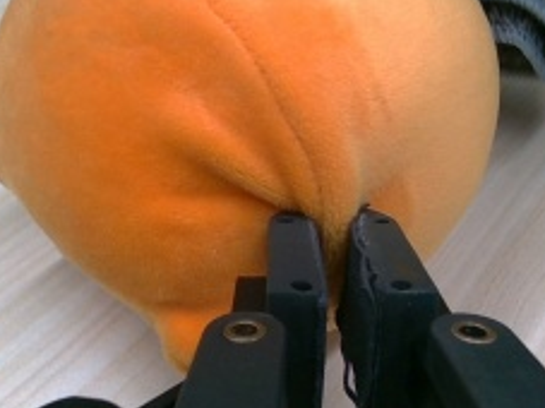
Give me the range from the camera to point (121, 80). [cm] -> 9.2
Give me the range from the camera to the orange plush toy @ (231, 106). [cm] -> 9.1
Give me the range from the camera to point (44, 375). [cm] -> 15.2
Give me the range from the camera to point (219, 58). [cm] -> 8.9
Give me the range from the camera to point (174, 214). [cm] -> 9.9
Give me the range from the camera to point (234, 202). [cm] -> 9.9
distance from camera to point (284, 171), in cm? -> 9.5
